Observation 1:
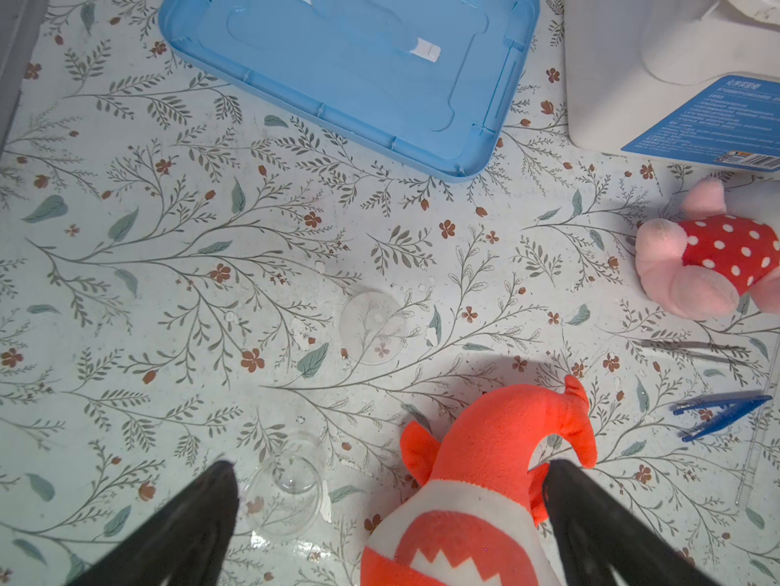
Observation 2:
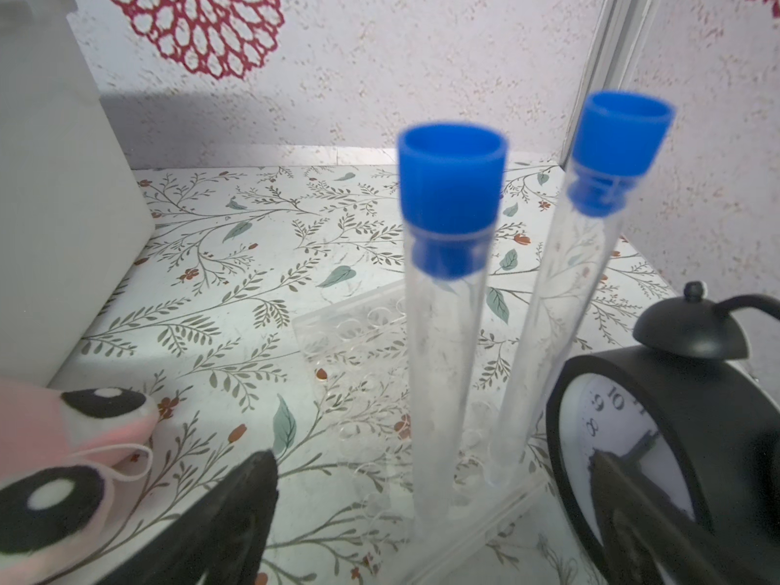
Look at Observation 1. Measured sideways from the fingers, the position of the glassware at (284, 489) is 8.7 cm left.
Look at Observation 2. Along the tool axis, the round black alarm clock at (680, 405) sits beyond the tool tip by 1.5 cm.
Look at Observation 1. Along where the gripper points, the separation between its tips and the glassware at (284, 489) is 11.0 cm.
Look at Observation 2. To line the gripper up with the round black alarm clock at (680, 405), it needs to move 8.0 cm right.
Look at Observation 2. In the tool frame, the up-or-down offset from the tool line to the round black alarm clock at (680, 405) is 0.8 cm up.
